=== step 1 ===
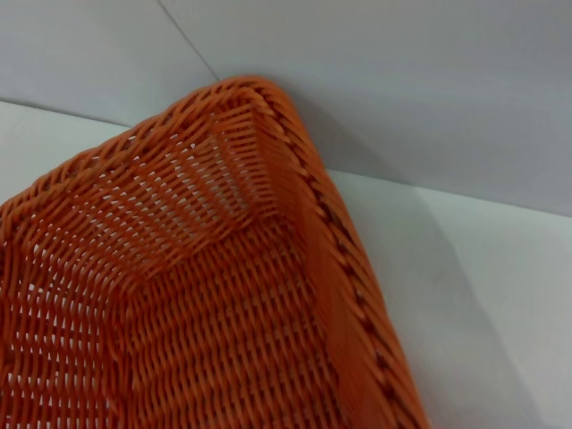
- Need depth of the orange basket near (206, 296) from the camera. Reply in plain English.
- Measured from the camera, the orange basket near (206, 296) is 32.5 centimetres away.
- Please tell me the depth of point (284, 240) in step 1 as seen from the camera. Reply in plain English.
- The camera's distance to point (284, 240) in step 1 comes out to 32.1 centimetres.
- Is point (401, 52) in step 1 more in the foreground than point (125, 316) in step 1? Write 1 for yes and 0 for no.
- 1
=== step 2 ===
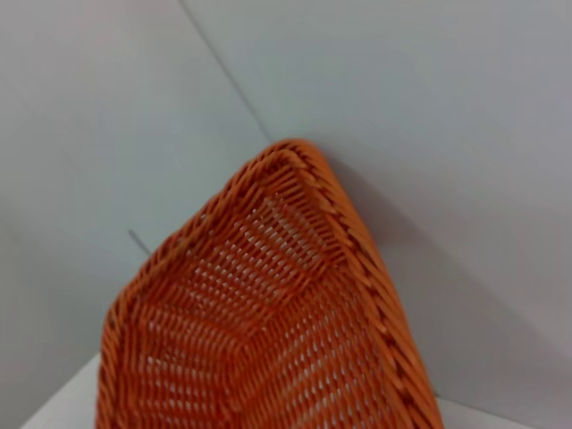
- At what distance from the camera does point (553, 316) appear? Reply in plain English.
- The camera is separated from point (553, 316) by 28.8 centimetres.
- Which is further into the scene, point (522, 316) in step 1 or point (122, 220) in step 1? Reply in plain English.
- Comparing point (522, 316) in step 1 with point (122, 220) in step 1, the object at greater depth is point (122, 220) in step 1.
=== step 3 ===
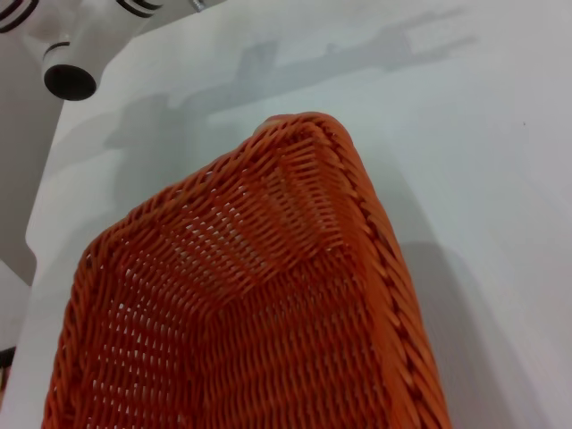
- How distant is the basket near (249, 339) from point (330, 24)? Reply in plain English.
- The Euclidean distance from point (330, 24) to the basket near (249, 339) measures 42.2 centimetres.
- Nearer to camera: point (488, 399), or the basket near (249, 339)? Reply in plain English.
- Of point (488, 399) and the basket near (249, 339), nearest the camera position is point (488, 399).
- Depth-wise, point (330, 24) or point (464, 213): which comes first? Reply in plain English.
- Comparing point (330, 24) with point (464, 213), the nearer to the camera is point (464, 213).
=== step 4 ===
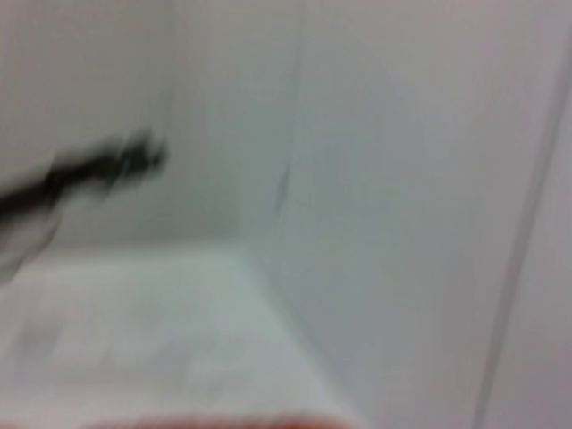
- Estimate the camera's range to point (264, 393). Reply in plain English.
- Point (264, 393) is at a depth of 58.3 centimetres.
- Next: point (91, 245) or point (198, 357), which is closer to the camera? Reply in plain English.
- From the camera's viewpoint, the closer of point (91, 245) and point (198, 357) is point (198, 357).
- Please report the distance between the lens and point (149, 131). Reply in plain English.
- Measured from the camera, point (149, 131) is 92.8 centimetres away.
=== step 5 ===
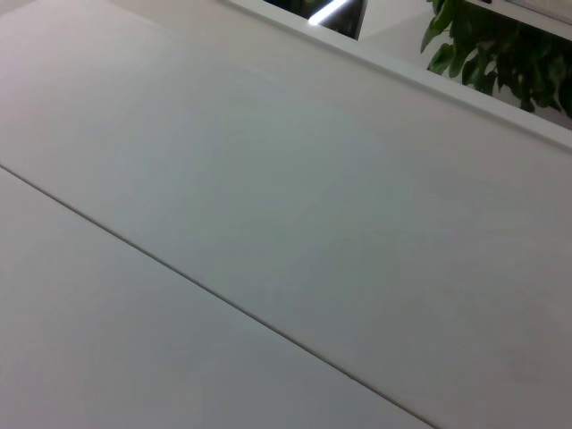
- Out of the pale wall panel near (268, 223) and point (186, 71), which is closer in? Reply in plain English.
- Measured from the camera, the closer of the pale wall panel near (268, 223) and point (186, 71) is the pale wall panel near (268, 223).
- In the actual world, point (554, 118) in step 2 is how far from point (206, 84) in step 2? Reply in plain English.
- The actual distance between point (554, 118) in step 2 and point (206, 84) in step 2 is close to 21.6 centimetres.
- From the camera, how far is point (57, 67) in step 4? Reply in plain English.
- The camera's distance to point (57, 67) in step 4 comes out to 83.0 centimetres.
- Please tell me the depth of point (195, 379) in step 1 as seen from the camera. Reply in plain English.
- Seen from the camera, point (195, 379) in step 1 lies at a depth of 30.3 centimetres.
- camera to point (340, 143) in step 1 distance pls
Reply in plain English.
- Seen from the camera, point (340, 143) in step 1 lies at a depth of 31.0 centimetres.
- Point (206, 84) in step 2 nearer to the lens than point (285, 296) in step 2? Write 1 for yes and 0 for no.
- 1
